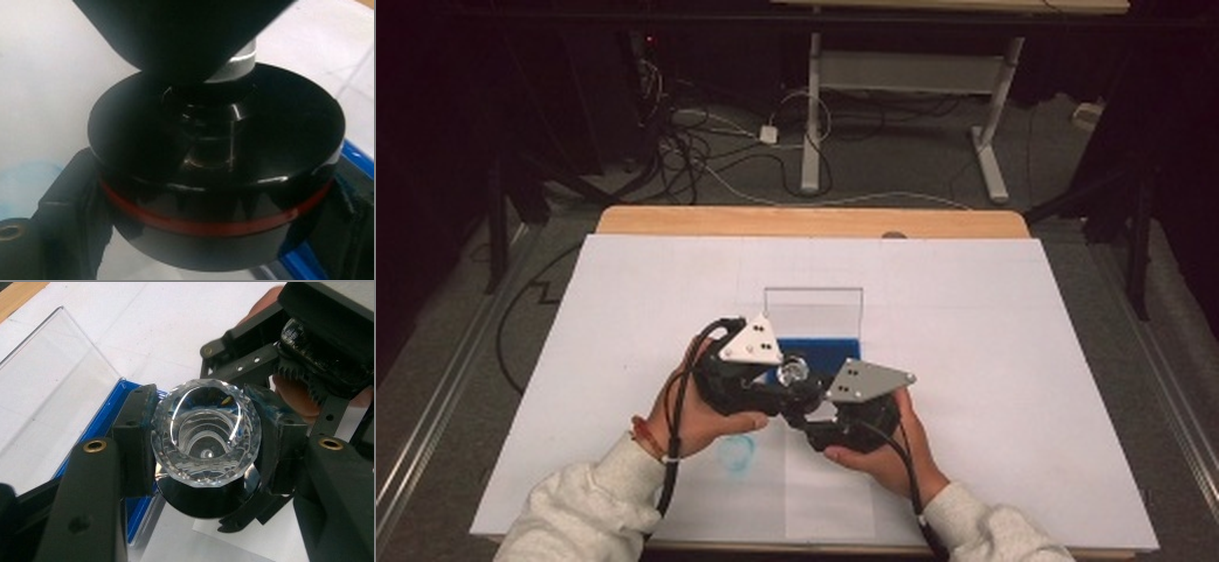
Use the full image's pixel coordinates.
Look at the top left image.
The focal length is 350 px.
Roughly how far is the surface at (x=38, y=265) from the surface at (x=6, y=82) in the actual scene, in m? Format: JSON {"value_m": 0.221}
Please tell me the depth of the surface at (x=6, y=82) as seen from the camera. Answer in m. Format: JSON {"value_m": 0.243}
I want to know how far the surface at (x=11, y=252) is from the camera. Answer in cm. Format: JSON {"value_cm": 6.0}
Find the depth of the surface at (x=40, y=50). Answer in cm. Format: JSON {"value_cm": 27.9}
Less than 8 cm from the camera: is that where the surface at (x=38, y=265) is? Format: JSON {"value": true}
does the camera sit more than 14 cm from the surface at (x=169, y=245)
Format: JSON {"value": false}
